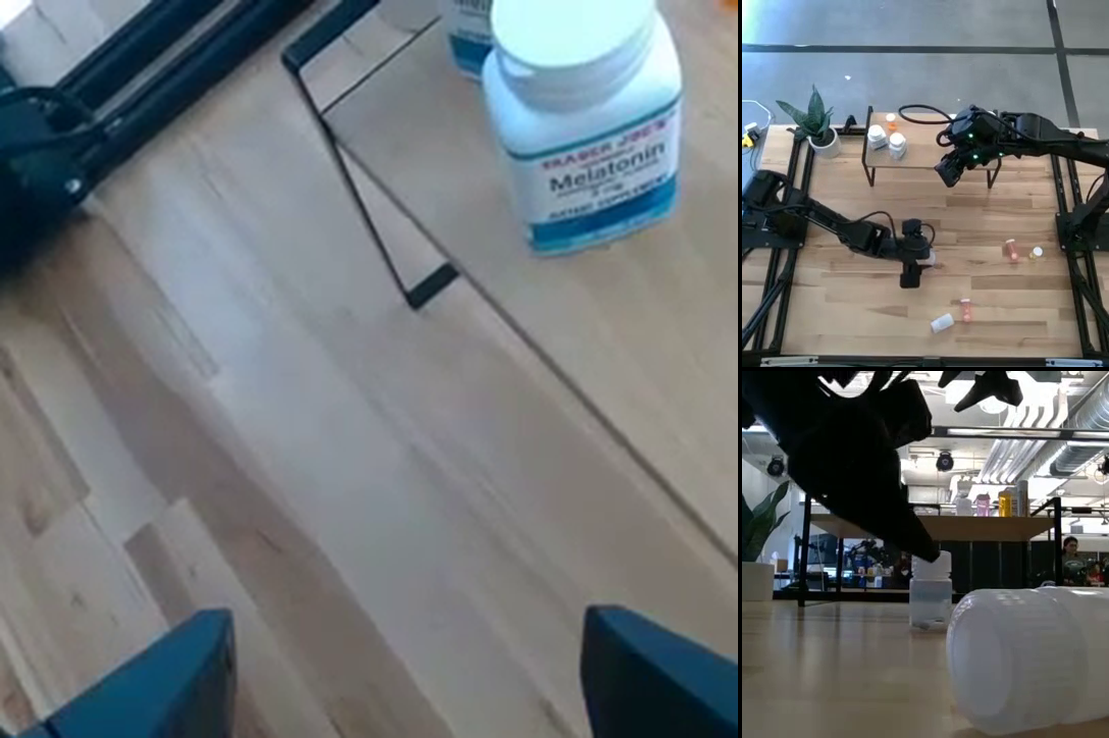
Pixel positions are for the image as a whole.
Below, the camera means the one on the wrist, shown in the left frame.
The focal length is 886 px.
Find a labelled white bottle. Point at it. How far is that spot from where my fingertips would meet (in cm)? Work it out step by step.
Where the fingertips would meet: pixel (423, 639), depth ≈ 10.9 cm
Labelled white bottle: pixel (581, 124), depth ≈ 23.2 cm
Ahead = object depth − fingertip depth = 23.2 − 10.9 = 12.3 cm
Right of the fingertips ≈ 5.4 cm
Down from the fingertips ≈ -11.5 cm
Total distance = √(ahead² + right² + down²) = √(12.3² + 5.4² + (-11.5)²) = 17.7 cm
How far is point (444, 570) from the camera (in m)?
0.426
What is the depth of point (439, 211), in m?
0.310
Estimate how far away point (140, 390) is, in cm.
51.2
